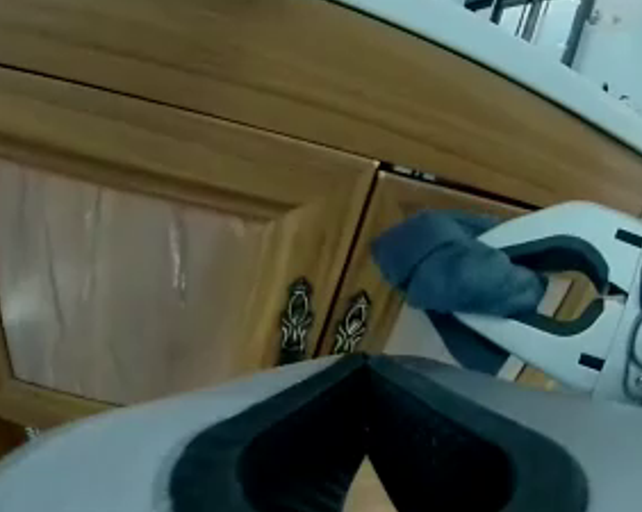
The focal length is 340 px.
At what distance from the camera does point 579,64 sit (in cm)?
243.7

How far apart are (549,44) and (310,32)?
420.5cm

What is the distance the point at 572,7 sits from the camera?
2.425 metres

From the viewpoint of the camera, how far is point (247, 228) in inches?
7.78

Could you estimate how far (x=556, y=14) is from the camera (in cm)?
264.2

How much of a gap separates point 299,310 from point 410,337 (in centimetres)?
10.0

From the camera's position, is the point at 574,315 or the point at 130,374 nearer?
the point at 130,374

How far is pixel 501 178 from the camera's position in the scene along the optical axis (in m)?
0.201

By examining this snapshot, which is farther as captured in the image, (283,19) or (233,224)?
(233,224)

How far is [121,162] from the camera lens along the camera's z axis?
0.535 ft

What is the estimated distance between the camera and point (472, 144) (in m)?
0.186

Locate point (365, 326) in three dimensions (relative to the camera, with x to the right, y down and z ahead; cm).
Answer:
(3.0, 4.9, 23.9)

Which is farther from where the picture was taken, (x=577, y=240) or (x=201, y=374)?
(x=201, y=374)

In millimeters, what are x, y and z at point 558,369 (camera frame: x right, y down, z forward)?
(122, 66, 158)

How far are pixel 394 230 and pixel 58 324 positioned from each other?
0.233 m

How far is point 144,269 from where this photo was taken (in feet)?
0.664

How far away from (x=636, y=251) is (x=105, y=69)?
28.1cm
